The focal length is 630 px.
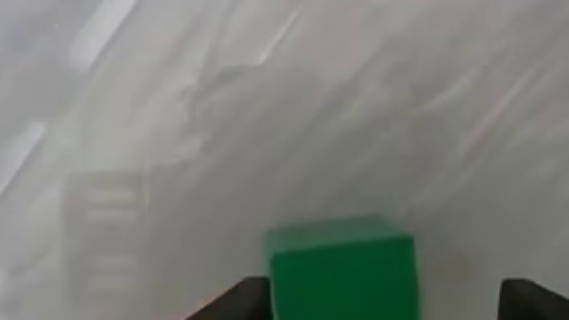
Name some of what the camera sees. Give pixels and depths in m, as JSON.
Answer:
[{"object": "small green cube", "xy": [346, 303], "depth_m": 0.122}]

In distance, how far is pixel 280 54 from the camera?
0.490 feet

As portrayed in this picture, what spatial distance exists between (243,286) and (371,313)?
3.3cm

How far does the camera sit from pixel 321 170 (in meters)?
0.15

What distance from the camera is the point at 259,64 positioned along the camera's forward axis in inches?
5.87

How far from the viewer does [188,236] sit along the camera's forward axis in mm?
151

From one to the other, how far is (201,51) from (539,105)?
0.08 metres

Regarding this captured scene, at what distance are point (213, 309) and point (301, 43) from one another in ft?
0.26

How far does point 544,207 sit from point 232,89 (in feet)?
0.28

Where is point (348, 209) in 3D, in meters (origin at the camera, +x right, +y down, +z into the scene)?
(0.016, 0.012, 0.153)

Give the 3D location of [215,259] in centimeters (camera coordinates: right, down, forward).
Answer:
(-1.7, 2.4, 15.1)

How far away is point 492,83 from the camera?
0.503 feet

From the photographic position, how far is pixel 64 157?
0.15 meters

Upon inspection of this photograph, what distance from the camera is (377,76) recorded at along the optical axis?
151mm

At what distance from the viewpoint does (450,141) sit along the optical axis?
0.15m
